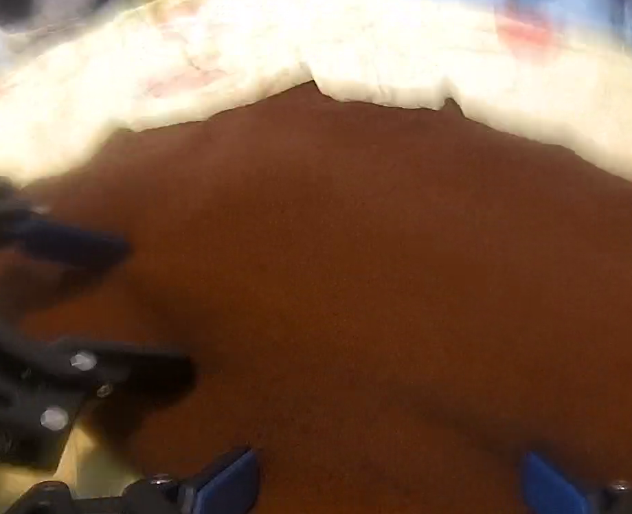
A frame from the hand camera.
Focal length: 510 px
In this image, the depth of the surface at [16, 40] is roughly 63.1 cm.
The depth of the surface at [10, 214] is 18.1 cm.
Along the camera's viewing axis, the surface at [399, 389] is 16.4 cm out.
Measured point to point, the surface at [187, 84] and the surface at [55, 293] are 26.7 cm apart.
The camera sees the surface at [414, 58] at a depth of 44.8 cm.
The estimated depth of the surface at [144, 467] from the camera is 15.1 cm.
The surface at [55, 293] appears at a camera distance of 21.7 cm.
